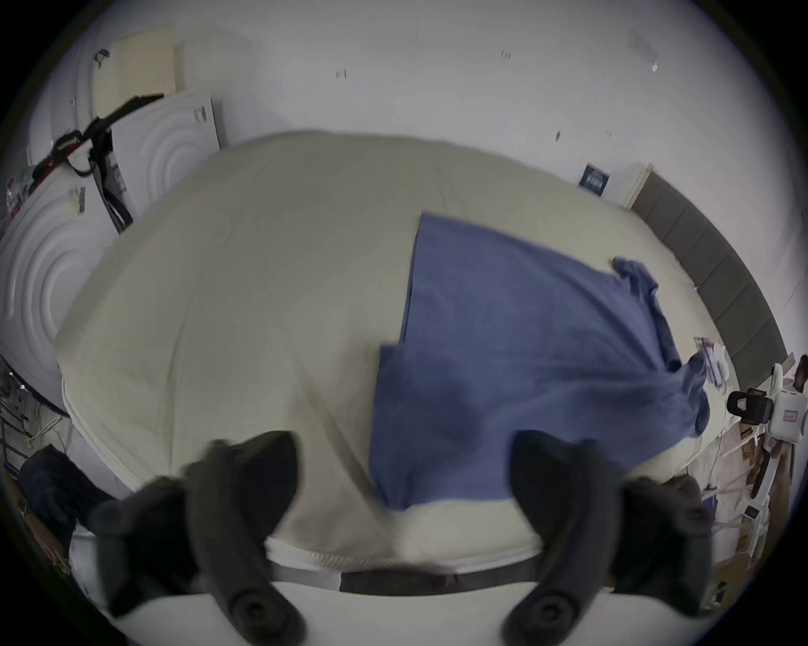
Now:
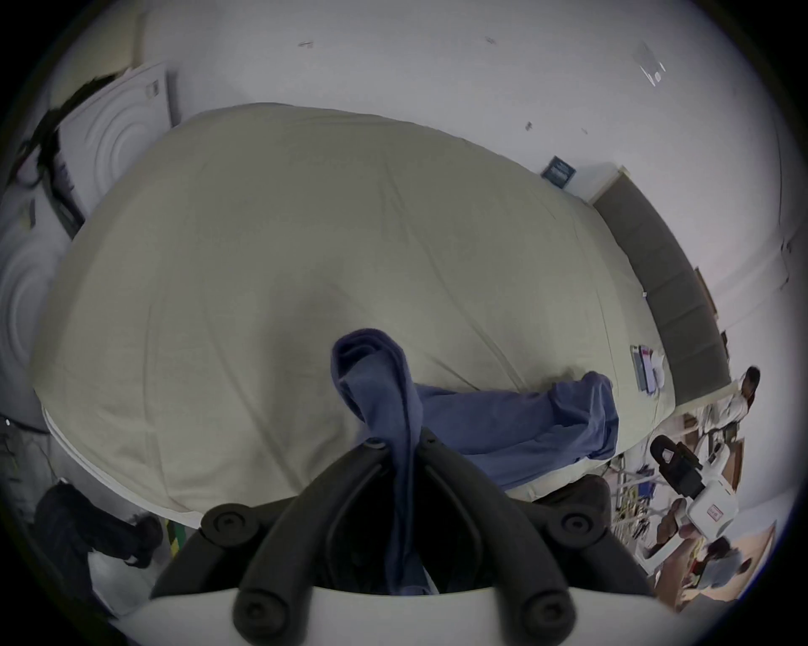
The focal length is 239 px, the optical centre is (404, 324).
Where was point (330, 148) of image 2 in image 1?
[391, 157]
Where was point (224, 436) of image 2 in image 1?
[293, 405]
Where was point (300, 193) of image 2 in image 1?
[373, 184]
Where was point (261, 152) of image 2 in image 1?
[324, 159]
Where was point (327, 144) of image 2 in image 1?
[386, 154]
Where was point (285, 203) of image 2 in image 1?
[360, 191]
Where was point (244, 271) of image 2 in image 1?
[326, 239]
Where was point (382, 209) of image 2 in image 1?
[455, 198]
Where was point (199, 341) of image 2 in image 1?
[271, 299]
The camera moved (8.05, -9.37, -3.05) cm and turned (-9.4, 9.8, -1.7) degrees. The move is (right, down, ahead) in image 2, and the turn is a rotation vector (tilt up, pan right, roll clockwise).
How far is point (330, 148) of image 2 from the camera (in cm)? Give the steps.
Match in image 1: (391, 157)
Lens distortion: too large to triangulate
Estimated depth ≈ 49.0 cm
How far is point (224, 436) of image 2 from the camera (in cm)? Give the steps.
Match in image 1: (293, 405)
Lens distortion: too large to triangulate
Estimated depth ≈ 20.7 cm
